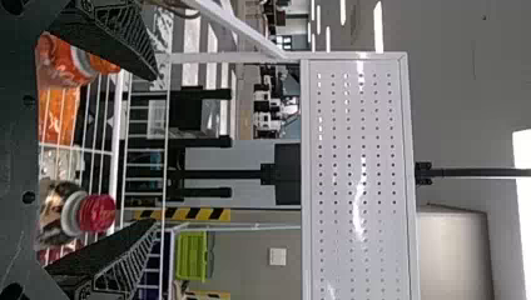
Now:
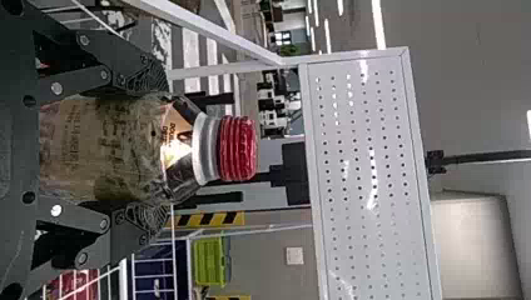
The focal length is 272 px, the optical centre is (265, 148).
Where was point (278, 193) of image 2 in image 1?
[267, 191]
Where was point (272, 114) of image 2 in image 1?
[266, 116]
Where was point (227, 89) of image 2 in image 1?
[224, 85]
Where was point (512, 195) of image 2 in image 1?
[494, 213]
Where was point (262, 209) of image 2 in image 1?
[249, 208]
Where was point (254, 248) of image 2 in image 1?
[238, 246]
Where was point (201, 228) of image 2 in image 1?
[186, 221]
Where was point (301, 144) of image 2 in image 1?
[294, 145]
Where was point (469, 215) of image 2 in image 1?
[449, 230]
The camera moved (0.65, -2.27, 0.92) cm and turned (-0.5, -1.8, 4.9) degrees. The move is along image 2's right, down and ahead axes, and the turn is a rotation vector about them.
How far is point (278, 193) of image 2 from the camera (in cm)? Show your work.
In image 1: (267, 191)
Lens distortion: small
Corrected for the turn = (267, 191) rotated by (0.5, 1.8, -4.9) degrees = (279, 188)
Disparity in y = 188 - 193 = -5 px, too small to triangulate
Depth ≈ 213.8 cm
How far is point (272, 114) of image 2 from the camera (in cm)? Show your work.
In image 1: (266, 116)
Lens distortion: small
Corrected for the turn = (266, 116) rotated by (0.5, 1.8, -4.9) degrees = (272, 113)
Disparity in y = 113 - 114 = -1 px, too small to triangulate
Depth ≈ 877.3 cm
